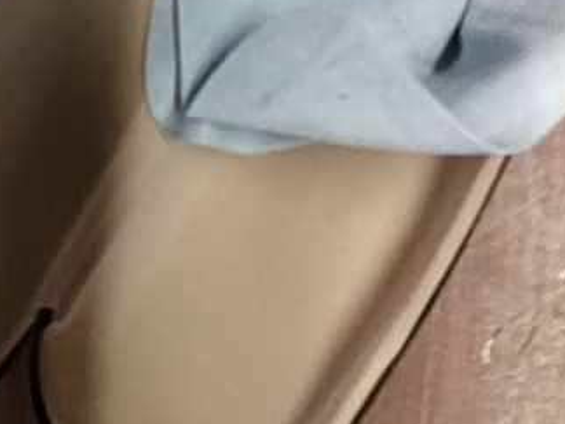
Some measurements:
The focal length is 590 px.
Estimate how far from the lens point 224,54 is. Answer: 9.7 centimeters
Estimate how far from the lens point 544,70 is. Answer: 8.4 centimeters
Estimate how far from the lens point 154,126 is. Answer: 10.6 centimeters
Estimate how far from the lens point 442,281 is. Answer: 11.7 centimeters
